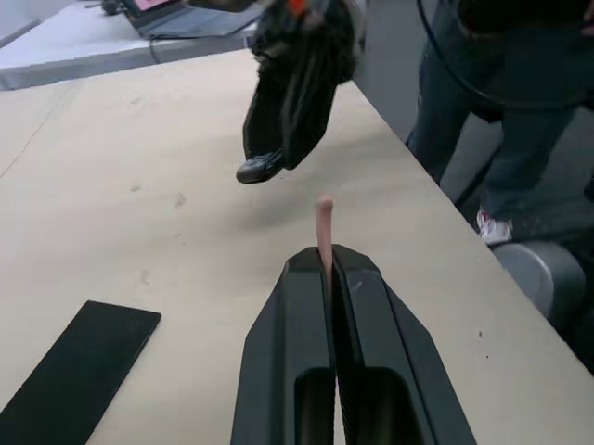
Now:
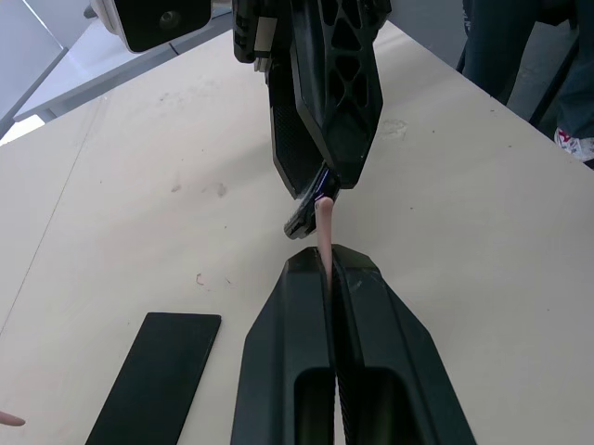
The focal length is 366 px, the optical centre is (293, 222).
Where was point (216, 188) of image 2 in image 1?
[176, 197]
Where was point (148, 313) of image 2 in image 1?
[88, 301]
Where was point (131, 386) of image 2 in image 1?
[56, 368]
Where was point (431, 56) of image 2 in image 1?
[385, 127]
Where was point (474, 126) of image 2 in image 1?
[408, 193]
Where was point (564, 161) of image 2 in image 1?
[468, 236]
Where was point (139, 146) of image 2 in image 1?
[102, 139]
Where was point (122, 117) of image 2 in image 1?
[87, 107]
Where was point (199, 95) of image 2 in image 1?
[172, 107]
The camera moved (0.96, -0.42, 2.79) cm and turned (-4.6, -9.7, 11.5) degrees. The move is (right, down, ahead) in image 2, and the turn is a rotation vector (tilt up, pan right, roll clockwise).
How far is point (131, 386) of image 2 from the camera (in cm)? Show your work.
In image 1: (56, 368)
Lens distortion: small
Without the rotation = (56, 368) rotated by (4.6, 9.7, -11.5) degrees = (167, 358)
Disparity in x = 167 - 131 = 36 px
Pixels from centre = 167 - 293 = -126 px
Depth = (focal length * move right - pixels from centre * move ahead) / disparity = (366 * 0.96 - (-126) * 2.79) / 36 = (351.36 - (-351.54)) / 36 = 702.9 / 36 = 19.5 cm
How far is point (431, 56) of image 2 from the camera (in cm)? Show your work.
In image 1: (385, 127)
Lens distortion: small
Without the rotation = (385, 127) rotated by (4.6, 9.7, -11.5) degrees = (431, 64)
Disparity in y = 64 - 56 = 8 px, too small to triangulate
Depth by eye ~ 30.4 cm
